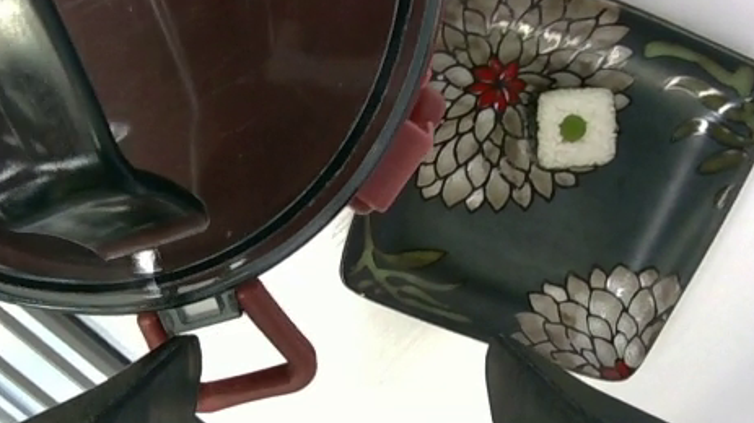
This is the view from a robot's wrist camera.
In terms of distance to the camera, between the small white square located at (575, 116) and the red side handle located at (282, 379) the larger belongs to the small white square.
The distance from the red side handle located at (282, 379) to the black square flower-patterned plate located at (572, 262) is 27cm.
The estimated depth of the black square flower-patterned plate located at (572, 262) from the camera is 38cm.
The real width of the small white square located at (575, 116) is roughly 4cm.
